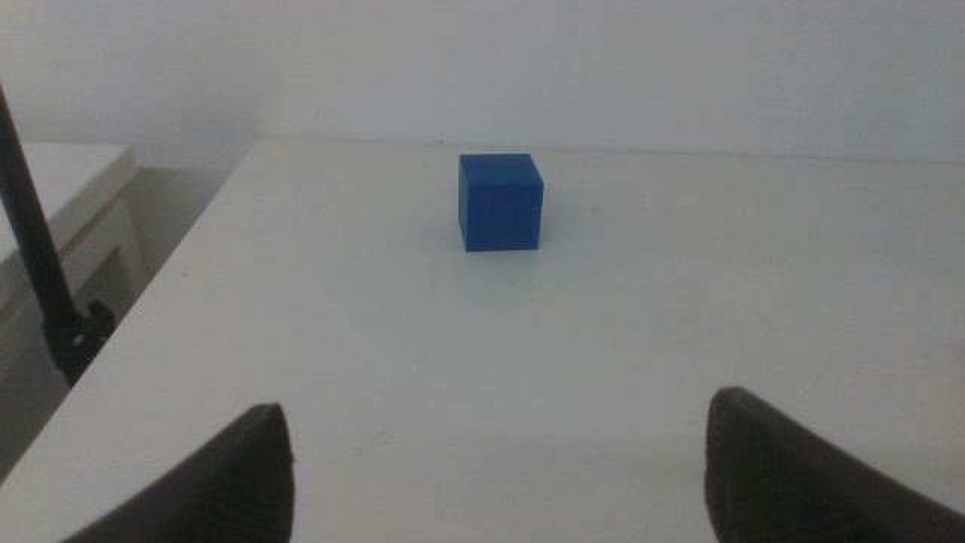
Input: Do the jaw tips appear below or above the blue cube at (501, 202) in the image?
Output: In the image, the jaw tips are below the blue cube at (501, 202).
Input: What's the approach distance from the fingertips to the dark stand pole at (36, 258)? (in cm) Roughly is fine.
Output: 31 centimetres in the pointing direction.
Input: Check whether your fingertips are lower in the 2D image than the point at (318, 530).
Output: Nope.
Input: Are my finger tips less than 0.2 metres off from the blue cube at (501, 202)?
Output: nope
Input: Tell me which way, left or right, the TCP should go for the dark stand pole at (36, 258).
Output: I'd say left.
